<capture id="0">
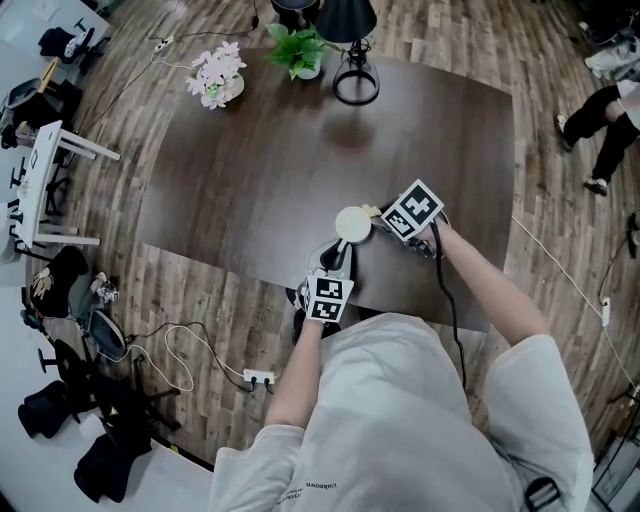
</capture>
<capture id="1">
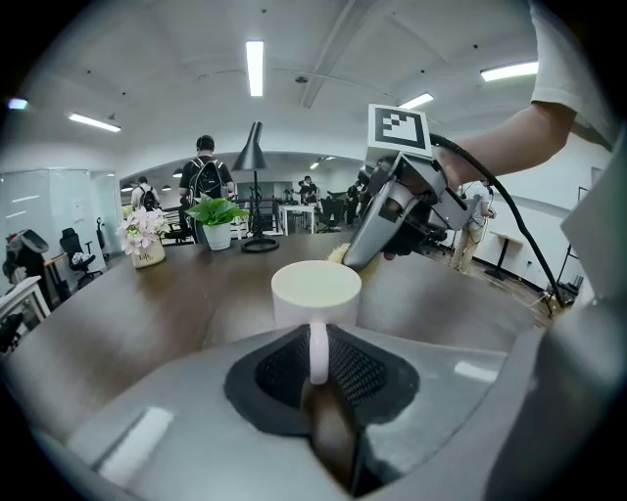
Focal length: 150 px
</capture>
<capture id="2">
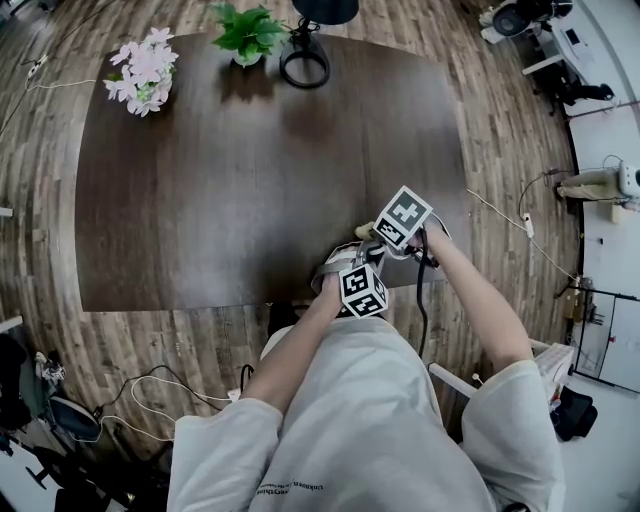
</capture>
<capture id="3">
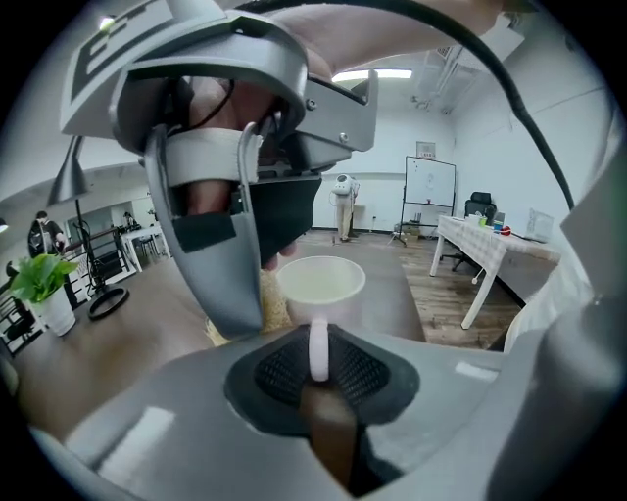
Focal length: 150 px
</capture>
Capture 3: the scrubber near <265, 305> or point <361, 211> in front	the scrubber near <265, 305>
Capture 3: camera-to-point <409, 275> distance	69.8 inches
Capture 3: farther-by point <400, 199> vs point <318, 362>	120.7 inches
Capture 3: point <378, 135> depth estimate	107.3 inches
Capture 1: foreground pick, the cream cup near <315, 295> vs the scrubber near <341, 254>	the cream cup
